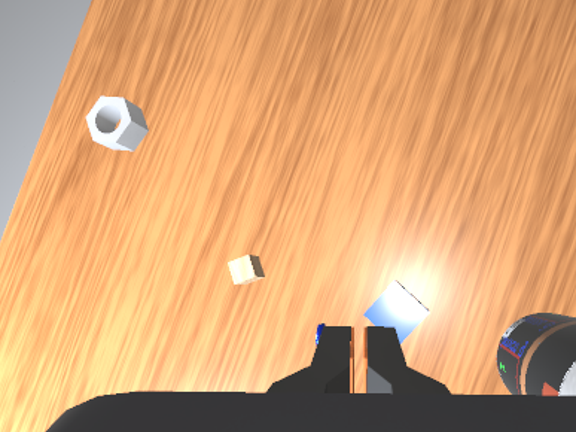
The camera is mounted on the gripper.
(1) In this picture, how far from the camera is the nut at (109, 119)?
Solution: 36.8 cm or so.
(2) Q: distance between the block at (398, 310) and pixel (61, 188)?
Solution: They're about 32.4 cm apart.
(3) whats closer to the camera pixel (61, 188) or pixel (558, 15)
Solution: Pixel (558, 15) is the nearer one.
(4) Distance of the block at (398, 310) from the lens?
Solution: Estimated at 22.8 cm.
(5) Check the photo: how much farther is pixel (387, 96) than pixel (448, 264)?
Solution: Around 4.1 cm deeper.
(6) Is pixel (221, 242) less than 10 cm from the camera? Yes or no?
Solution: No
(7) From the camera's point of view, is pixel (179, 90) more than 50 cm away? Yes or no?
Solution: No
